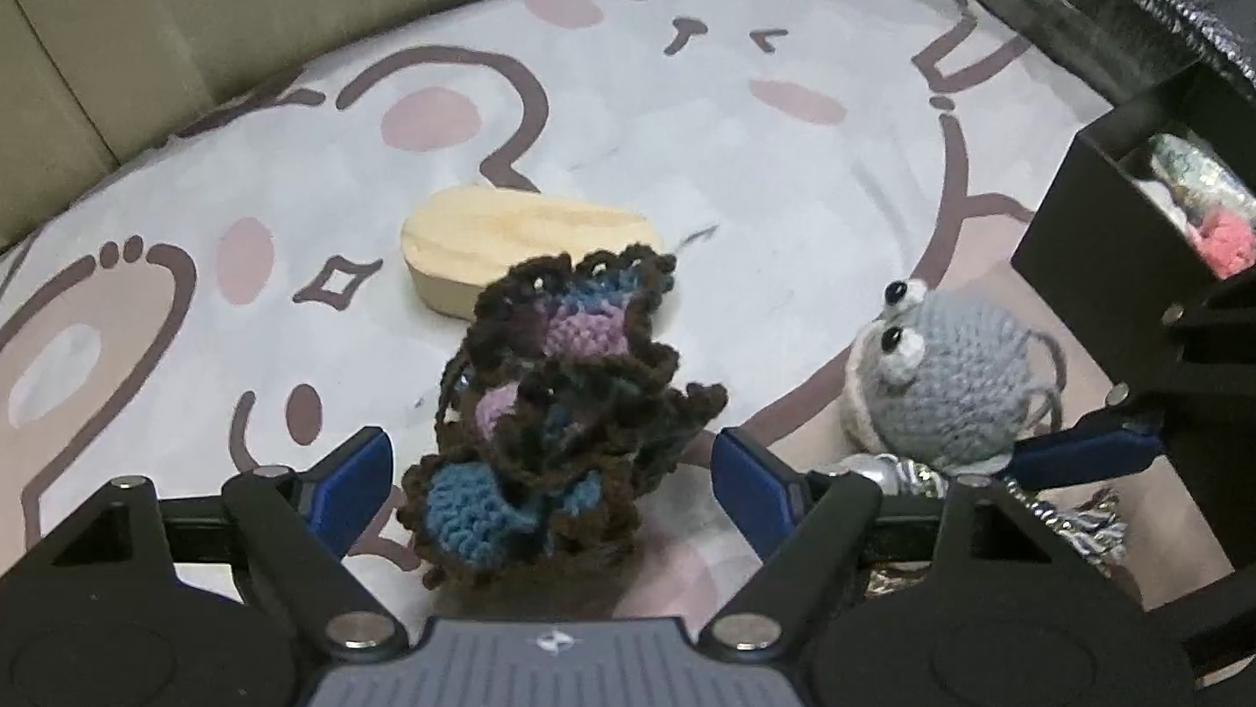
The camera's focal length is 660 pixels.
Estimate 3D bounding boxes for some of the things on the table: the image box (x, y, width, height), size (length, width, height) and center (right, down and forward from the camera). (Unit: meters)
- brown blue crocheted toy: [398, 246, 329, 340], [0.084, 0.054, 0.072], [-0.016, 0.025, 0.161] m

